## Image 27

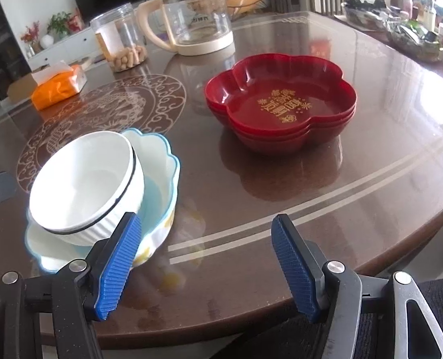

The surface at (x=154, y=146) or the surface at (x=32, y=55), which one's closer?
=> Looks like the surface at (x=154, y=146).
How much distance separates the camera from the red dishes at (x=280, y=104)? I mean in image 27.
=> It's 297 mm away.
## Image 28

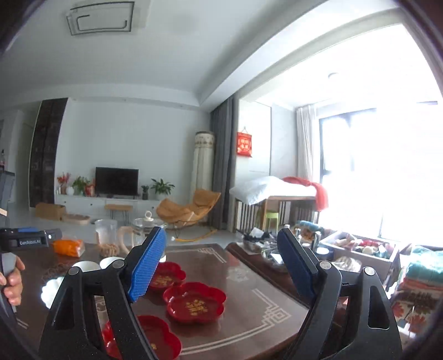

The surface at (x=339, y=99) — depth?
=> Roughly 2379 mm.
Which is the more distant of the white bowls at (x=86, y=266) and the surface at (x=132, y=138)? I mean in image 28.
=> The surface at (x=132, y=138) sits farther back.
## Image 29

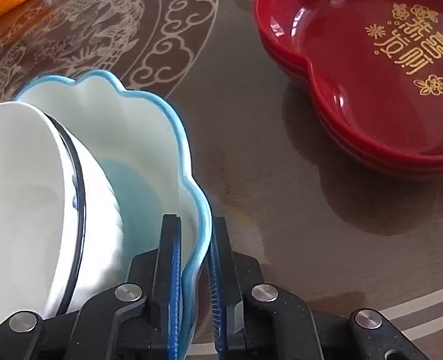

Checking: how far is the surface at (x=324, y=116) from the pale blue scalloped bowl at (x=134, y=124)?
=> About 83 mm apart.
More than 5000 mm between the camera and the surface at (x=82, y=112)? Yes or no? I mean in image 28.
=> no
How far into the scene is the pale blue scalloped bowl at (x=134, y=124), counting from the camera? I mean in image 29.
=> Maybe 147 mm.
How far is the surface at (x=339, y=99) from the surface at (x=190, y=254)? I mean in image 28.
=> They're about 3497 mm apart.
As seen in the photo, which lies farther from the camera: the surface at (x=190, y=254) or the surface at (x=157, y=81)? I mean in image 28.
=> The farther one is the surface at (x=157, y=81).
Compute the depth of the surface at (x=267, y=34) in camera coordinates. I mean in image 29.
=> Roughly 155 mm.
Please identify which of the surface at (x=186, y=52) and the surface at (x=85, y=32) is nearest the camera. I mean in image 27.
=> The nearer one is the surface at (x=186, y=52).
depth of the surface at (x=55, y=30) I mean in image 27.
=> 2094 mm or so.
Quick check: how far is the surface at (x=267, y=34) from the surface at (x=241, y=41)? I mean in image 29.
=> ~86 mm
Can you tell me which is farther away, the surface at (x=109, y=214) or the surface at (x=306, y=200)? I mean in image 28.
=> My answer is the surface at (x=306, y=200).
